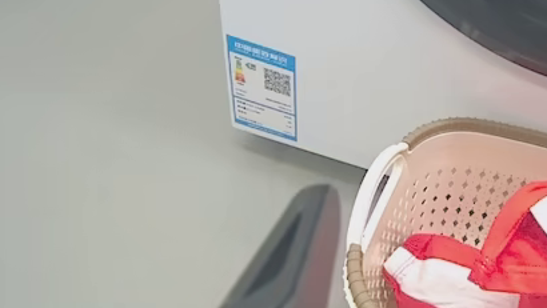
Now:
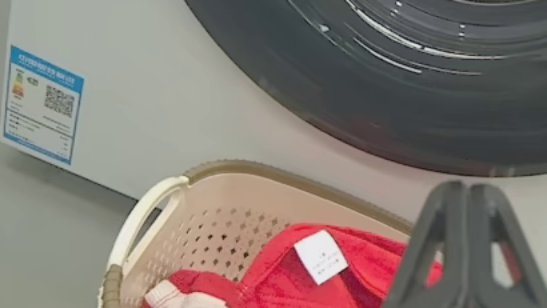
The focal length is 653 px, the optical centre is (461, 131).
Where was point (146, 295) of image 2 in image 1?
[384, 264]
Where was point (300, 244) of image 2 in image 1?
[537, 207]
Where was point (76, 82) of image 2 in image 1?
[289, 60]
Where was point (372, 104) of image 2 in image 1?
out of view
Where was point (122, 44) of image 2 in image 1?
[321, 12]
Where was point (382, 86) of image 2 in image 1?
out of view
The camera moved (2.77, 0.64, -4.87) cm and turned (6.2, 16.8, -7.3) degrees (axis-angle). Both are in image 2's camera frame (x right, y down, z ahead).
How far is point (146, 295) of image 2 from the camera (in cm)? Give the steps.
Same point in image 1: (384, 264)
Lens distortion: too large to triangulate
Depth ≈ 48.9 cm
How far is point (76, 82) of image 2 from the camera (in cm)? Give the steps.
Same point in image 1: (289, 60)
Lens distortion: too large to triangulate
Depth ≈ 58.5 cm
